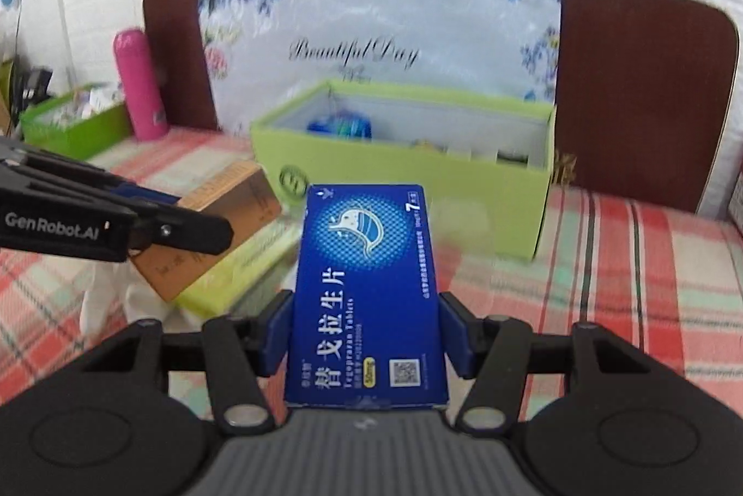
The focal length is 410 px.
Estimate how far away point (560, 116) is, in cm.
40.3
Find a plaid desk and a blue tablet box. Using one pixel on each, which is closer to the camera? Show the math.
Plaid desk: at (636, 284), depth: about 28.8 cm
Blue tablet box: at (366, 295), depth: about 13.7 cm
Compare the depths: 13.7 < 28.8
Answer: blue tablet box
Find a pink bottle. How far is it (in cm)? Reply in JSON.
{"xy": [137, 88], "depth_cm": 58.9}
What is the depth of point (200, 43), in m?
0.56
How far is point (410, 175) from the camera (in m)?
0.33
